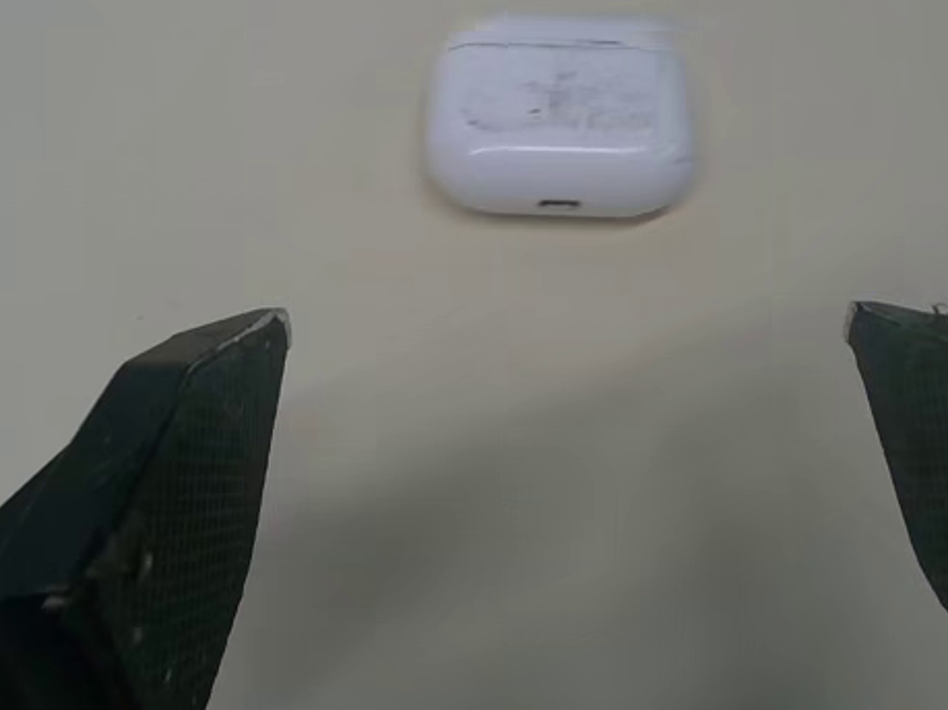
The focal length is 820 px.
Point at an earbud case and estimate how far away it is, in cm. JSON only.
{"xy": [558, 143], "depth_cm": 14.1}
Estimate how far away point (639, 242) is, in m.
0.151
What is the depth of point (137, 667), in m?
0.060
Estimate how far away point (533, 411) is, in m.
0.129
